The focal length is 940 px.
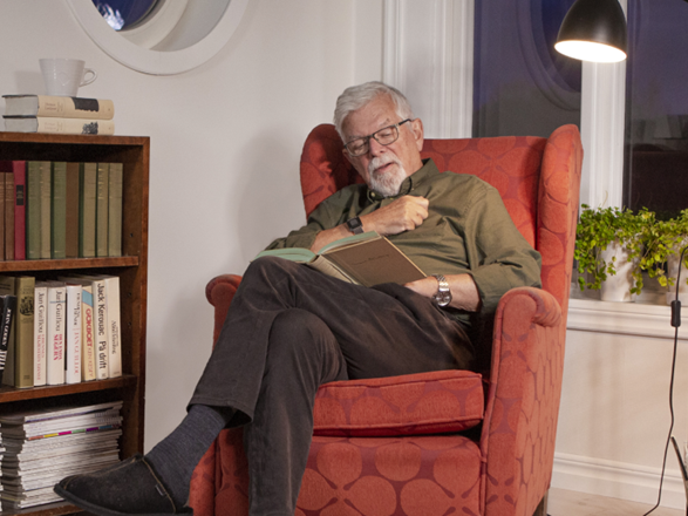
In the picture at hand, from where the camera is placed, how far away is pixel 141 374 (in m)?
2.23

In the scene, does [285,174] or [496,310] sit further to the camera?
[285,174]

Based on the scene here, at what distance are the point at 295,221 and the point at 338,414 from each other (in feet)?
4.66

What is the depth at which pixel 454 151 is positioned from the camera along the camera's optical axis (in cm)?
256

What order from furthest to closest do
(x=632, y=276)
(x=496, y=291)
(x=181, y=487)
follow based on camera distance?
(x=632, y=276) > (x=496, y=291) > (x=181, y=487)

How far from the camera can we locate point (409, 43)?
3.23 m

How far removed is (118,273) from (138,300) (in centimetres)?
12

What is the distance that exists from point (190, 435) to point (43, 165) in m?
0.74

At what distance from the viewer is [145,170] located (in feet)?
7.18

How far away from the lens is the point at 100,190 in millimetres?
2171

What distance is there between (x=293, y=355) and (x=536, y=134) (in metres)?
1.60

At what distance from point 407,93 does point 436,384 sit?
160 cm

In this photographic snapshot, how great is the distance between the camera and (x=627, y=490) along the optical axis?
2795 mm

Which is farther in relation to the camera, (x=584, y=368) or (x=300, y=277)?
(x=584, y=368)

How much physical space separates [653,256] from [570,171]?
59cm

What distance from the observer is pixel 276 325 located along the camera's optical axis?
6.08 feet

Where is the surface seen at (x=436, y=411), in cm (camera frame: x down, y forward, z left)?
(30, 185, -18)

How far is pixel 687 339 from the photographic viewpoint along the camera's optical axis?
106 inches

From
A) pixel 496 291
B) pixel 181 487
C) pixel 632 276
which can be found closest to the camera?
pixel 181 487

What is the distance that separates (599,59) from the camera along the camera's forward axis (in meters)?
2.32

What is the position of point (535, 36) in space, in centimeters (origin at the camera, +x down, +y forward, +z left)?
(-72, 309, -62)

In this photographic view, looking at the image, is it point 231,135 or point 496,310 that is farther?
point 231,135

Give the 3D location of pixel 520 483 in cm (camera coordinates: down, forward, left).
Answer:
(44, 186, -34)
